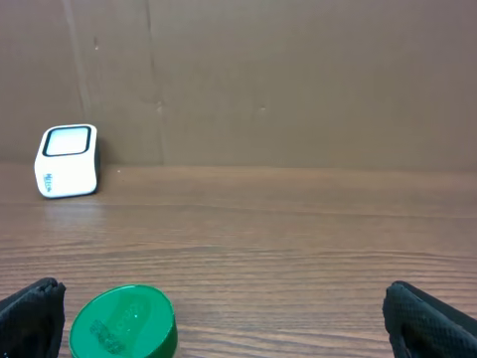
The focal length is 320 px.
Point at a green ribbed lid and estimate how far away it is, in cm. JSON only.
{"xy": [124, 326], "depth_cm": 20.6}
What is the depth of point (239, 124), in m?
0.602
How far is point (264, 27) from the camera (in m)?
0.524
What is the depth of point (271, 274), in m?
0.363
